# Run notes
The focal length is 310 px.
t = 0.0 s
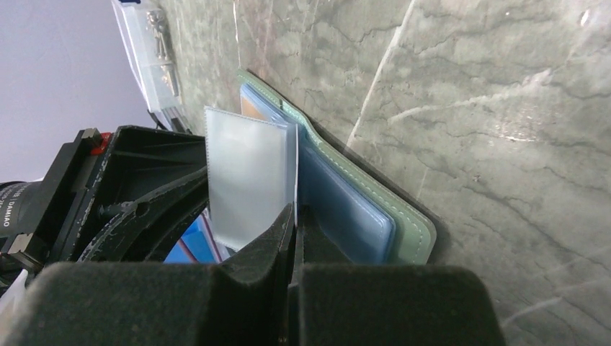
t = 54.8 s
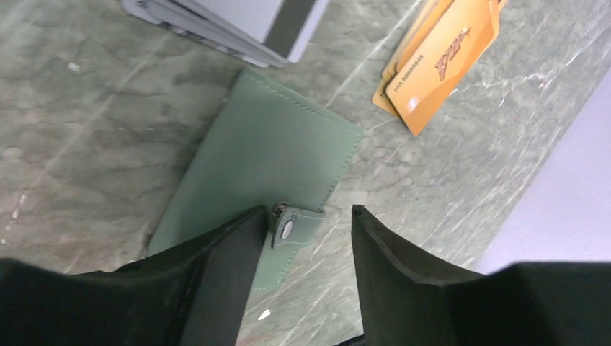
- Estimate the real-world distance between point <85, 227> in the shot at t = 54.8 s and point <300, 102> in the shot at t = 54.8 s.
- About 9.8 centimeters
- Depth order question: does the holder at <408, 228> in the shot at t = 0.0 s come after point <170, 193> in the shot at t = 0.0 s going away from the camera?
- No
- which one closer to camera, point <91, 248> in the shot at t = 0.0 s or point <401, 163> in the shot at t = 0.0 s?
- Point <401, 163> in the shot at t = 0.0 s
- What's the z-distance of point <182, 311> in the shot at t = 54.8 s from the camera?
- About 6.7 centimeters
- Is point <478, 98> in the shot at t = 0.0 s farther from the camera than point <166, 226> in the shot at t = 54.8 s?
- No
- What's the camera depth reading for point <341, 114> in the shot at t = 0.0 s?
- About 12.5 centimeters
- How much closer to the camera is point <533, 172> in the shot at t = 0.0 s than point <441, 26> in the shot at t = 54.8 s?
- 10.2 centimeters
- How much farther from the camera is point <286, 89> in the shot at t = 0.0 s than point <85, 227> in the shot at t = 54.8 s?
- 4.4 centimeters
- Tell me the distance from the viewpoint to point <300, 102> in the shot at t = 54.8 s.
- About 14.0 centimeters
